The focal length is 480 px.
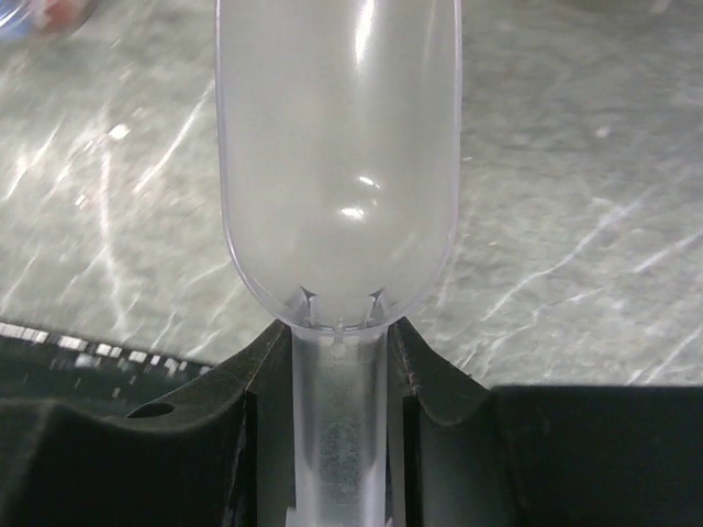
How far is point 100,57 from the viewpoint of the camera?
9.36 inches

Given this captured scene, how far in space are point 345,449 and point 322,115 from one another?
83mm

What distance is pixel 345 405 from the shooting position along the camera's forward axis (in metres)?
0.119

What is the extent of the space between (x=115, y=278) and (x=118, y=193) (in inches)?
2.09

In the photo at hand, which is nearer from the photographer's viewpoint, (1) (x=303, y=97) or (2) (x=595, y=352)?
(1) (x=303, y=97)

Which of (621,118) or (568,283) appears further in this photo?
(568,283)

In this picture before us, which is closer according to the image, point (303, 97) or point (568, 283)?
point (303, 97)

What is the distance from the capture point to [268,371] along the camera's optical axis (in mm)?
95

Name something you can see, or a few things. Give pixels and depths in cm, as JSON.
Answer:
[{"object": "scoop", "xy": [337, 165], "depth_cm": 11.9}]

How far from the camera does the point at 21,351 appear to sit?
0.303 m

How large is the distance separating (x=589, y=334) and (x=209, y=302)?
0.839 feet

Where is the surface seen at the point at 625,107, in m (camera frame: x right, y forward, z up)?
(0.155, 0.262, 0.088)

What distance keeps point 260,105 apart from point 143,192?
17.6 centimetres

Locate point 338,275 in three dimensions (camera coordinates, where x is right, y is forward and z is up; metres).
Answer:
(-0.003, 0.124, -0.003)

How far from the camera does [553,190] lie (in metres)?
0.280

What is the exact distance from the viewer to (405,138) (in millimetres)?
120

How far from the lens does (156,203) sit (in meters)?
0.270

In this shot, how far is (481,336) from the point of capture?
320 millimetres
